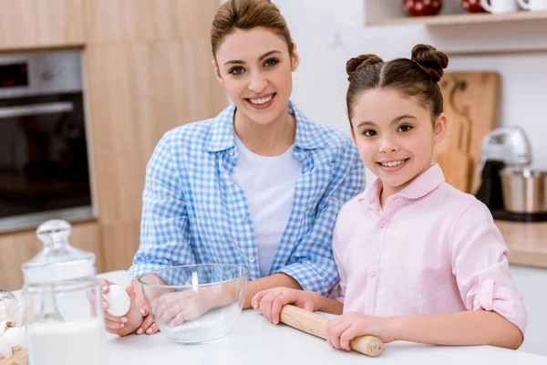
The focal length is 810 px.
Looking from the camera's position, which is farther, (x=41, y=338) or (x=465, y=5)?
(x=465, y=5)

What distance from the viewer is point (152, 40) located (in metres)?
3.43

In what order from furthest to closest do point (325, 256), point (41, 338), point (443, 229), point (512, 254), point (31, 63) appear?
1. point (31, 63)
2. point (512, 254)
3. point (325, 256)
4. point (443, 229)
5. point (41, 338)

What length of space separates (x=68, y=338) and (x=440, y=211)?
714 millimetres

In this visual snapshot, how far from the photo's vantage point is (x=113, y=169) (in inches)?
134

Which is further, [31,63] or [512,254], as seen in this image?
[31,63]

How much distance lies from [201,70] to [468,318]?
2.46 meters

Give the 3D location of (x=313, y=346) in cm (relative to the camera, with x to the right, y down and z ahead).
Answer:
(6, 27, 131)

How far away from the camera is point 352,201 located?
5.51ft

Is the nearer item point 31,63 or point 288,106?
point 288,106

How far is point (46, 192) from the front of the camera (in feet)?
11.1

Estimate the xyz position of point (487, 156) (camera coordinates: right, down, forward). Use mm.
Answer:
(756, -92, 2850)

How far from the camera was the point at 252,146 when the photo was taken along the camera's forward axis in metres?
1.89

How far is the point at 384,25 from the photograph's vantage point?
2846 mm

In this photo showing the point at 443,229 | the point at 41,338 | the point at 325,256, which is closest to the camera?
the point at 41,338

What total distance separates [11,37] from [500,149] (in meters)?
1.90

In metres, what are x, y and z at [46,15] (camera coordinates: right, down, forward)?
(-0.90, -0.66, 3.20)

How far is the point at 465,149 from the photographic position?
9.73 feet

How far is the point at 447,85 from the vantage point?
299cm

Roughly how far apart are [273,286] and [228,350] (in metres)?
0.40

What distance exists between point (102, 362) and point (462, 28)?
2.23 meters

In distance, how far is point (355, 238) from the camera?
5.27 feet

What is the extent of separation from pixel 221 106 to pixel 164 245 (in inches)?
76.3
